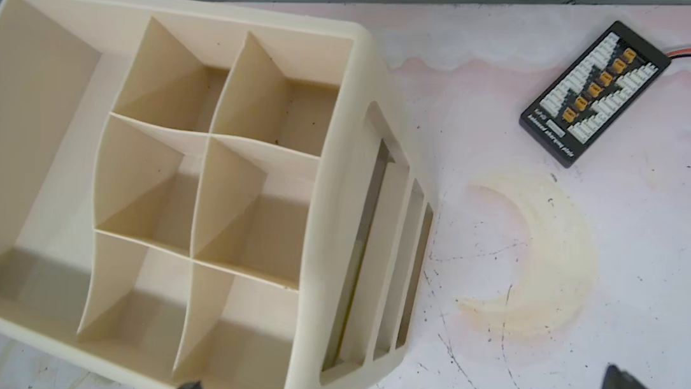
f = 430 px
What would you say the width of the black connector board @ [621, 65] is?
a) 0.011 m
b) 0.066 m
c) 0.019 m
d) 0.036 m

b)

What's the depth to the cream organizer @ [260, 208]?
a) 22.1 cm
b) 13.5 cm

a)

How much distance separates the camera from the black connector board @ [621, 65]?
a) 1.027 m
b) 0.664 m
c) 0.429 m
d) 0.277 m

c)

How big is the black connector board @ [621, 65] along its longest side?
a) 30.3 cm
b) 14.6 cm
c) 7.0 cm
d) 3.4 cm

b)

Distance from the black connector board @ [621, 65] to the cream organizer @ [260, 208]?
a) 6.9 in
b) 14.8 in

b)

